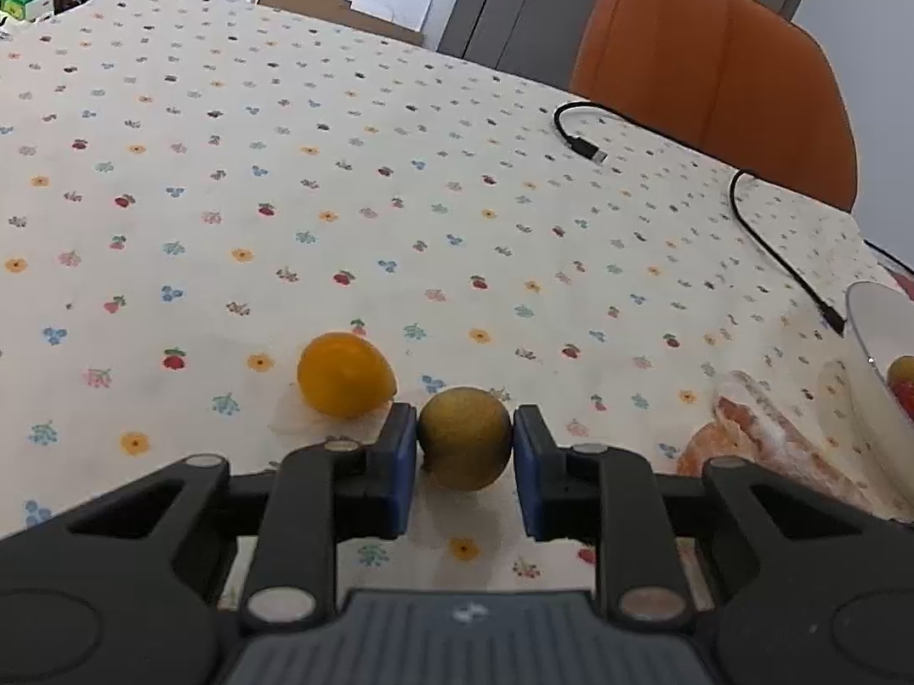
Query: Edge to edge, how wide is the orange kumquat at (345, 375) (cm)?
Result: About 2.6 centimetres.
Query: I need to know which is nearer the camera, the floral-clothed bench at (135, 179) or the small greenish-brown fruit at (464, 438).
Result: The small greenish-brown fruit.
